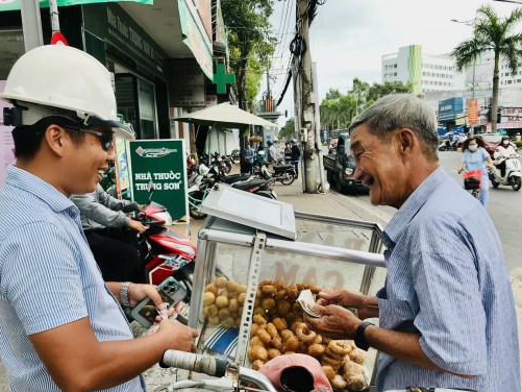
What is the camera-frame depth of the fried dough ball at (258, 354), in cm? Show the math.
Edges: (247, 353), (267, 353)
Physical span across the line of sight ≈ 8.8 cm
Span in the image = 267 − 247 = 20 px
Focal length ≈ 480 px
Depth = focal length × physical span / span in the image = 480 × 8.8 / 20 = 211.2 cm
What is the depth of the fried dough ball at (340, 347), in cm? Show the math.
Edges: (327, 345), (353, 349)
Physical span across the line of sight ≈ 11.5 cm
Span in the image = √((353 − 327)² + (349 − 345)²) = 26 px
Depth = focal length × physical span / span in the image = 480 × 11.5 / 26 = 212.3 cm
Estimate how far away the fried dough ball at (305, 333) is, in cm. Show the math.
Edges: (294, 324), (313, 341)
Physical span across the line of sight ≈ 11.3 cm
Span in the image = √((313 − 294)² + (341 − 324)²) = 25 px
Depth = focal length × physical span / span in the image = 480 × 11.3 / 25 = 217.0 cm
